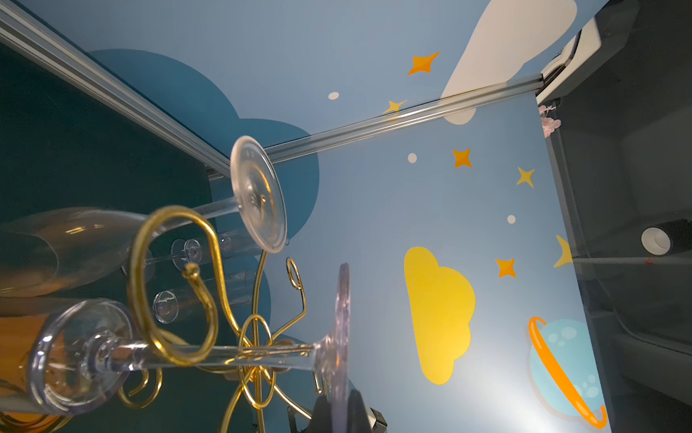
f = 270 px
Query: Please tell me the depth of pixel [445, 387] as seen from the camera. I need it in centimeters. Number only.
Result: 69.7
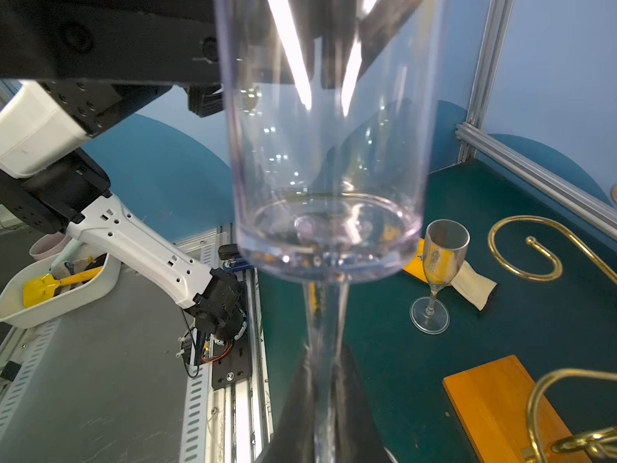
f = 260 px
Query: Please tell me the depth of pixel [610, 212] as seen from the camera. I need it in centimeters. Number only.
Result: 47.6
